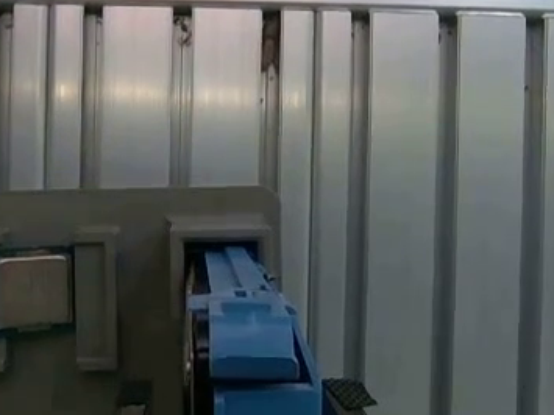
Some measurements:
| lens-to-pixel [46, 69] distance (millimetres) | 264 |
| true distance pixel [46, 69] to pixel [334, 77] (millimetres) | 130 |
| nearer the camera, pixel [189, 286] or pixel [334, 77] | pixel [189, 286] |
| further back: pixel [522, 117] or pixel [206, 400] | pixel [522, 117] |
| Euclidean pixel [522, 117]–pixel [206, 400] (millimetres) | 227 |
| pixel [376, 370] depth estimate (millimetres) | 292 |
